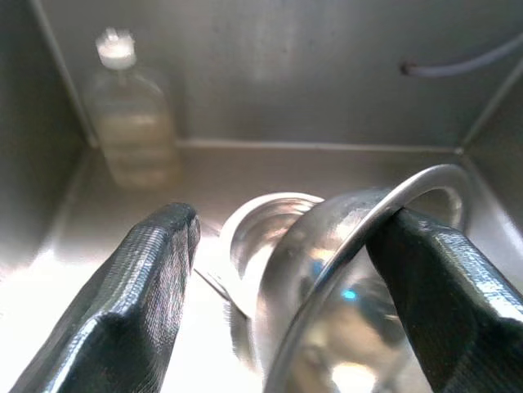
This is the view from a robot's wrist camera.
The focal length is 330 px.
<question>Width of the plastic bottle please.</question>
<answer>7.5 cm.</answer>
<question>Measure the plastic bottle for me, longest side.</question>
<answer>15.7 cm.</answer>
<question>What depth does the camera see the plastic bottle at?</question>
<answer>30.2 cm.</answer>
